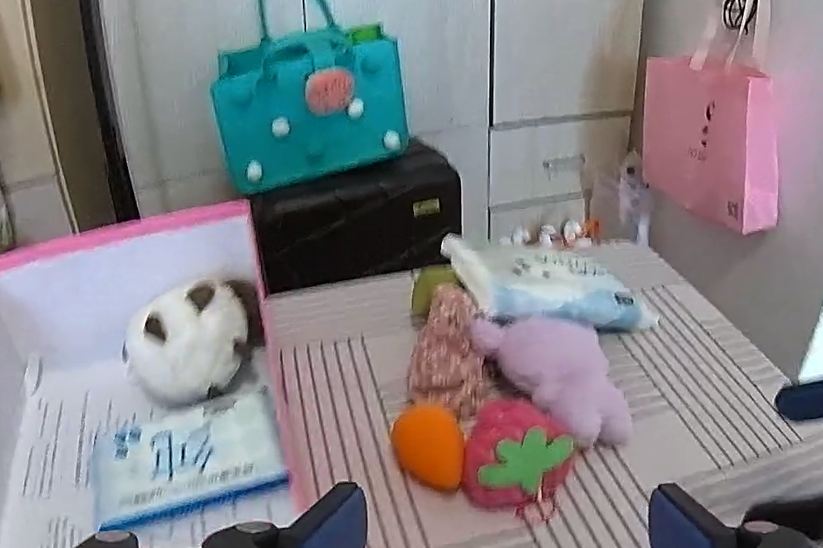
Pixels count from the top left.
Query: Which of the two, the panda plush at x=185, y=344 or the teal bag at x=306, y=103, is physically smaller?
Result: The panda plush.
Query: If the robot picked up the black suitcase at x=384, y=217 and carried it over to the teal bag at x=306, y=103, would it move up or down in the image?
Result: Up.
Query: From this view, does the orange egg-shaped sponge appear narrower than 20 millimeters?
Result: No.
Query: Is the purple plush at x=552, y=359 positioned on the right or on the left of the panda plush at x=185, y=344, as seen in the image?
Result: Right.
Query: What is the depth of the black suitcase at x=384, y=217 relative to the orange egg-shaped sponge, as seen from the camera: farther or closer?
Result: Farther.
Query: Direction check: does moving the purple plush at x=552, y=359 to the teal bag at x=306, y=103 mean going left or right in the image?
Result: Left.
